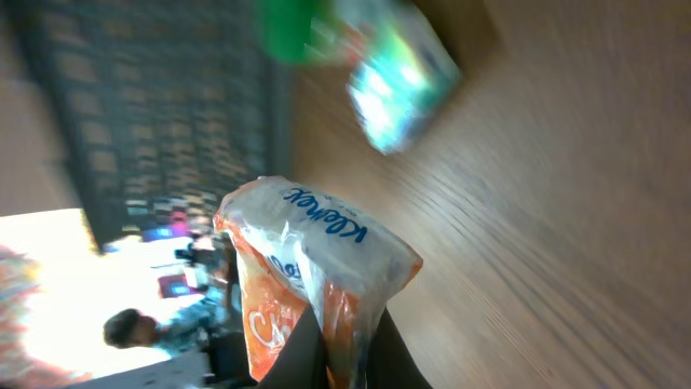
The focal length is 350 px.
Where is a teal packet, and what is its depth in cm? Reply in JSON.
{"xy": [406, 75], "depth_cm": 19.7}
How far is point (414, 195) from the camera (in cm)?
25.6
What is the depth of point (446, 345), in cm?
24.9
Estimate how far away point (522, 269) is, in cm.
17.9
